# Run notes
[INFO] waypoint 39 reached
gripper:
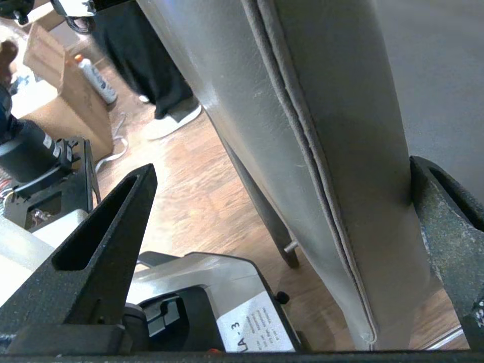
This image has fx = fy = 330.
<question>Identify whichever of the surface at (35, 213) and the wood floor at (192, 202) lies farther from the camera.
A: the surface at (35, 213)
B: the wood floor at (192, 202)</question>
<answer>B</answer>
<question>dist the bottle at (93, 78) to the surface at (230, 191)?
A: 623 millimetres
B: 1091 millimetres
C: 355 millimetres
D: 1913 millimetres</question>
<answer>B</answer>
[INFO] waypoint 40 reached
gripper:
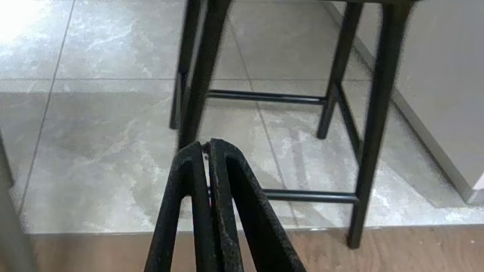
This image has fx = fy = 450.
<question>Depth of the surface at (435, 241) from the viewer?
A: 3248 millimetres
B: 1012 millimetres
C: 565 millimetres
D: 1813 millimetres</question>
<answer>B</answer>
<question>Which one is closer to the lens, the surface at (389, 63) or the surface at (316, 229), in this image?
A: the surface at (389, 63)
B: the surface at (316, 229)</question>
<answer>A</answer>
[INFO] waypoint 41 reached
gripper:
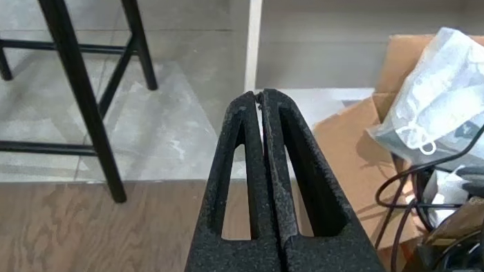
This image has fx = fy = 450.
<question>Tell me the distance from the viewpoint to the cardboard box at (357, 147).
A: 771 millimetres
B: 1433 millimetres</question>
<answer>A</answer>
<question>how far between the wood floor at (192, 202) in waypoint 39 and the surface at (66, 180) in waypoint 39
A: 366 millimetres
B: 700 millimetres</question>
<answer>B</answer>
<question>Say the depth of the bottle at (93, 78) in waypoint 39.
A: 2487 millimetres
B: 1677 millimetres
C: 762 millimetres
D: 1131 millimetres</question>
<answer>B</answer>
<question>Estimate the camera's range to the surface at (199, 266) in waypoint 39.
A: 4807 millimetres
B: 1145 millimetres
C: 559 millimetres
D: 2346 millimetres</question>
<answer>C</answer>
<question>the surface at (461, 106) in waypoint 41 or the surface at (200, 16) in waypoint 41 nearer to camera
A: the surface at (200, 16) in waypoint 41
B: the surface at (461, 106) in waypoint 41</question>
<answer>B</answer>
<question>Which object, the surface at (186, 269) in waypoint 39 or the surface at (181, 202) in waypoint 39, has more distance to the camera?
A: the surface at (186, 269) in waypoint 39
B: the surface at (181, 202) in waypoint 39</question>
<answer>B</answer>
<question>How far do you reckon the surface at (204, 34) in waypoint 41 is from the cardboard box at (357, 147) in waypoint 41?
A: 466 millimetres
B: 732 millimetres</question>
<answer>B</answer>
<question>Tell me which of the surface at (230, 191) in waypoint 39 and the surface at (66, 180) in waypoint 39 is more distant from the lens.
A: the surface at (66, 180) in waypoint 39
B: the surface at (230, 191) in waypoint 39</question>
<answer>B</answer>
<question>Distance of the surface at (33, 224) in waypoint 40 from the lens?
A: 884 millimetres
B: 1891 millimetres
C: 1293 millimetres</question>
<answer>A</answer>
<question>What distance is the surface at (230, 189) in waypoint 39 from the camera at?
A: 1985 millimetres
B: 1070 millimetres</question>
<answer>B</answer>
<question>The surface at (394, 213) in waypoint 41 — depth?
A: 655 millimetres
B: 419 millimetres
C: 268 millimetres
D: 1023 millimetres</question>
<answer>A</answer>
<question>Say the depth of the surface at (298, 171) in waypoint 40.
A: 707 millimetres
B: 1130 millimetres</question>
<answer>B</answer>
